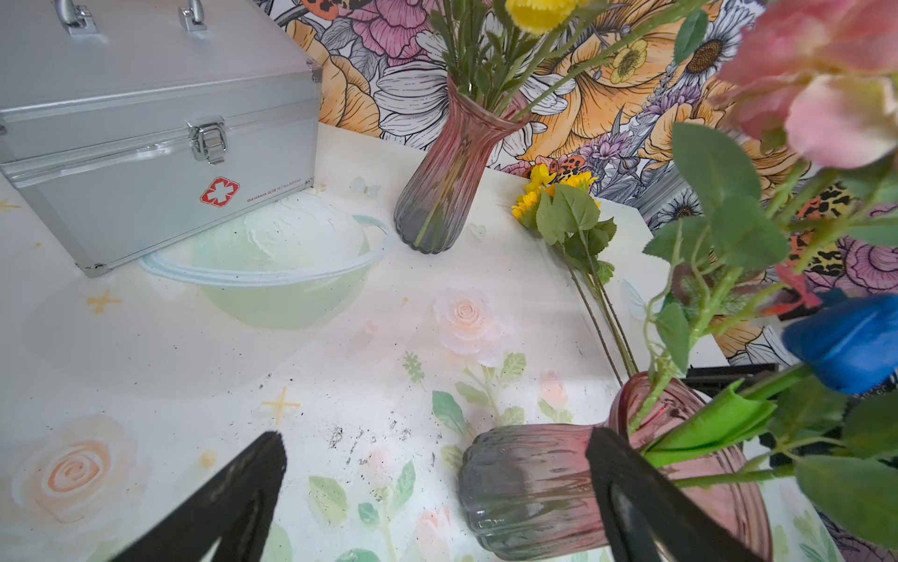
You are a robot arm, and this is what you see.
<question>If this photo were printed on thin paper and held up to a light, would the red emblem look to the left or right of the yellow bloom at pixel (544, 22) when seen from the back?</question>
<answer>right</answer>
<question>Looking from the camera, where would a wedge on the yellow bloom stop it from drifting sideways into the red emblem, right or left?</question>
<answer>left</answer>
<question>To stretch a string straight from the camera to one object, which needs the longer string, the yellow bloom or the red emblem?</question>
<answer>the red emblem</answer>
<question>Suppose a depth-based mist overlay is applied to the picture. Which of the yellow bloom or the red emblem would be hidden more by the mist?</question>
<answer>the red emblem</answer>
